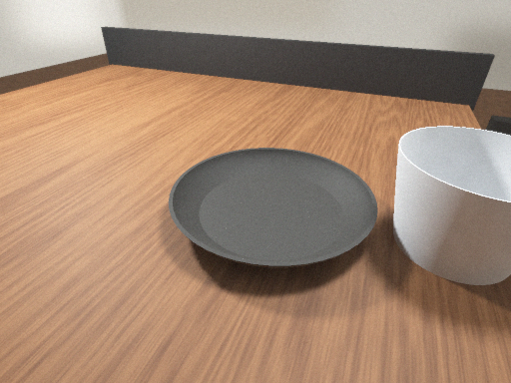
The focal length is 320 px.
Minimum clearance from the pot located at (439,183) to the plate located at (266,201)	0.016m
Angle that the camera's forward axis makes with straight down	57 deg
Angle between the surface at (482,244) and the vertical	11 deg
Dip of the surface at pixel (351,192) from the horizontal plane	41 deg
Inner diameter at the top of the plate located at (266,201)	0.217m
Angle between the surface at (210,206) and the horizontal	0 deg
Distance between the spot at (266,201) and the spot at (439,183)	0.188m
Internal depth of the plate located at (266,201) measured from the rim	0.024m
